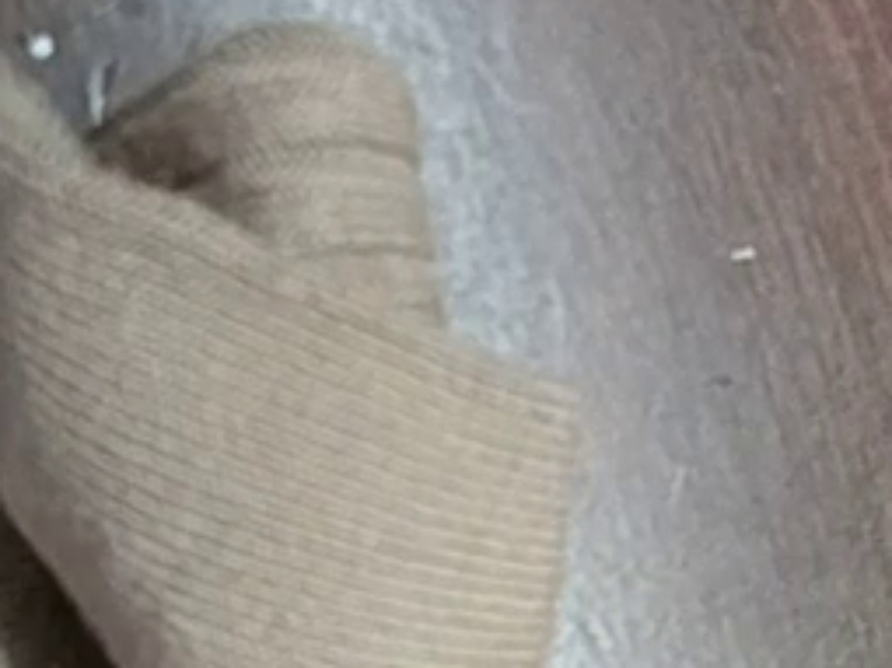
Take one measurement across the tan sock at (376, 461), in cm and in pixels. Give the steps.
Physical span ≈ 3.0 cm
Edge pixels: (71, 593), (546, 388)
Apparent span = √((546 − 71)² + (593 − 388)²) = 517 px
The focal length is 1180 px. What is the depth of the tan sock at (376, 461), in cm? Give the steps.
Distance from the camera = focal length × physical span / apparent span = 1180 × 3.0 / 517 = 6.8 cm
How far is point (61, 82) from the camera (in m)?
0.101
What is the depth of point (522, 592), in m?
0.065
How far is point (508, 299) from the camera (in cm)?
11.1
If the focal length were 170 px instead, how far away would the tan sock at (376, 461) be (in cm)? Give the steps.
Distance from the camera = focal length × physical span / apparent span = 170 × 3.0 / 517 = 1.0 cm
